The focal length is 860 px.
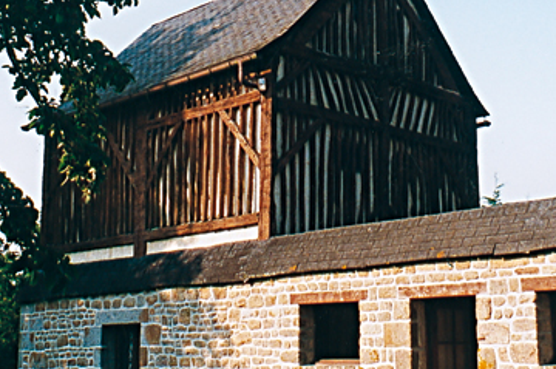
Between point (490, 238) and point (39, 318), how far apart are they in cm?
860

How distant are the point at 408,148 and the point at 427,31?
7.66 ft

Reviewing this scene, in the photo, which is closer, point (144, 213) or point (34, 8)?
point (34, 8)

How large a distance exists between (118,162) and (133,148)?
1.38 feet

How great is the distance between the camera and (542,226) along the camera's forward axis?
832cm

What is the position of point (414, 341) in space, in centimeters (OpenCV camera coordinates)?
(149, 172, 928)

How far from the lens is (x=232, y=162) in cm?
1271

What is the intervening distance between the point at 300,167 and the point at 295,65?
60.3 inches

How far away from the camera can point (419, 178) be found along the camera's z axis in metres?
14.4

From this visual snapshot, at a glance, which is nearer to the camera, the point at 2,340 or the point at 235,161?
the point at 235,161

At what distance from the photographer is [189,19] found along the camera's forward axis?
17.0 m

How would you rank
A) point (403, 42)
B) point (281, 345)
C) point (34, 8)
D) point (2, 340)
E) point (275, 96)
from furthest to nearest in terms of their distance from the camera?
point (2, 340), point (403, 42), point (275, 96), point (281, 345), point (34, 8)

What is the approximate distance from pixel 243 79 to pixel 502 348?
571cm

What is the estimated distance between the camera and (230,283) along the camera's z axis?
11230mm

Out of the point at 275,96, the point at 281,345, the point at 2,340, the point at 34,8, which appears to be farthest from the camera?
the point at 2,340

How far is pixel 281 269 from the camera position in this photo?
10.6 metres

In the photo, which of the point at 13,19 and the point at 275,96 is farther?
the point at 275,96

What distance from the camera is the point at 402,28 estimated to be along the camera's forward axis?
14.7m

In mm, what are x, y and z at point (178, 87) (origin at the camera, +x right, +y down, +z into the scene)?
(-1575, -1545, 13714)

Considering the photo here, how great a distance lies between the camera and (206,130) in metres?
13.3

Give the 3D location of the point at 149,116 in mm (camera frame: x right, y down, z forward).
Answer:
(-2106, -1114, 14175)

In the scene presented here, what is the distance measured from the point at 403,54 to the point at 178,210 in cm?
462

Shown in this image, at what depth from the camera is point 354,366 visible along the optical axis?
974 cm
